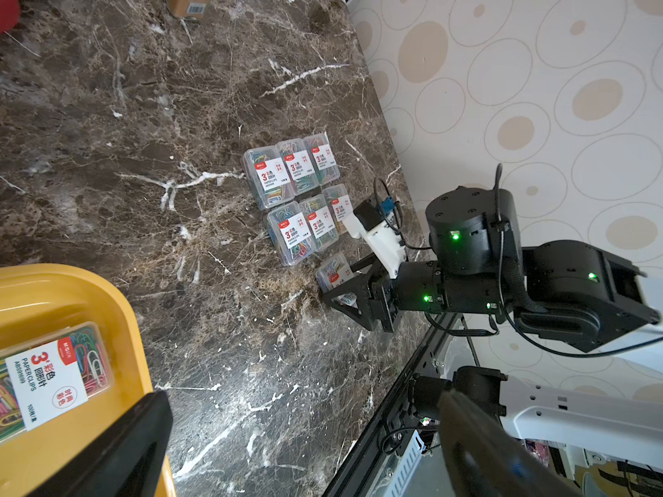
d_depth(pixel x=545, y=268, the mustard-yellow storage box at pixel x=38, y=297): 3.8in.
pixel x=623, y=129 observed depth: 20.2in.
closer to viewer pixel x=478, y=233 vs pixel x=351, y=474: Pixel x=478, y=233.
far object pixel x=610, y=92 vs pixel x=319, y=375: Pixel x=610, y=92.
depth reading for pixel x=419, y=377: 20.8in.
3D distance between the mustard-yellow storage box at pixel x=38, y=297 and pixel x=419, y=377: 21.3in.
